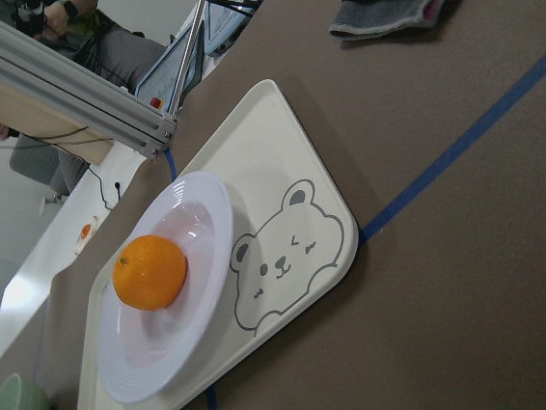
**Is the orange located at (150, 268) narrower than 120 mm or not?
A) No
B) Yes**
B

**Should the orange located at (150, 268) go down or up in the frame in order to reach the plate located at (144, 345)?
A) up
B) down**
B

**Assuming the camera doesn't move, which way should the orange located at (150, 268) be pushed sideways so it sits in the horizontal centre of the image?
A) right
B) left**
A

